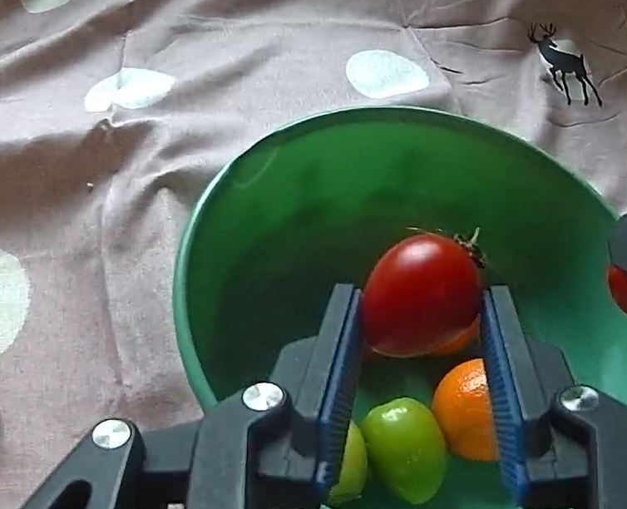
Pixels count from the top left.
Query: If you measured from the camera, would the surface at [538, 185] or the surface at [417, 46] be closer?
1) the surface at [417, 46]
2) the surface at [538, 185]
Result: 2
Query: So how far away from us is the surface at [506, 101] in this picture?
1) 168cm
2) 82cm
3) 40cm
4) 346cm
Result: 3
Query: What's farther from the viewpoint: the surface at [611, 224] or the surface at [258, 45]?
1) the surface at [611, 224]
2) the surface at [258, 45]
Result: 2
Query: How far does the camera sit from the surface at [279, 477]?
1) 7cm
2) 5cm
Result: 1
